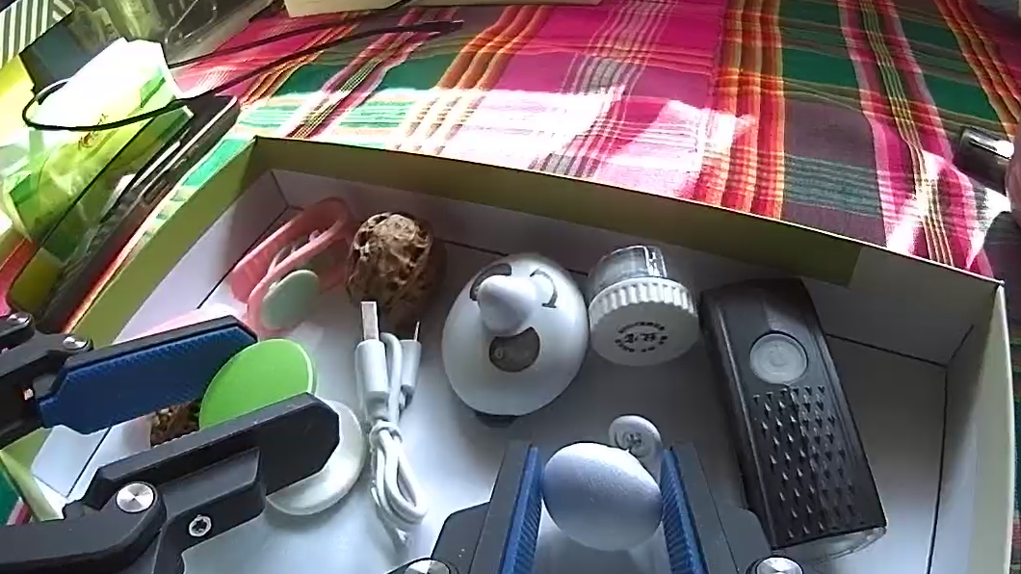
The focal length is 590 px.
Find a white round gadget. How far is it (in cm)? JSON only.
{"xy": [644, 320], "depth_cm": 13.5}
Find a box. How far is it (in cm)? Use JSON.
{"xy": [938, 437], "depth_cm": 12.9}
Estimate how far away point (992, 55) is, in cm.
26.7
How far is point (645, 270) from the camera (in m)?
0.136
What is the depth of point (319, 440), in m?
0.109
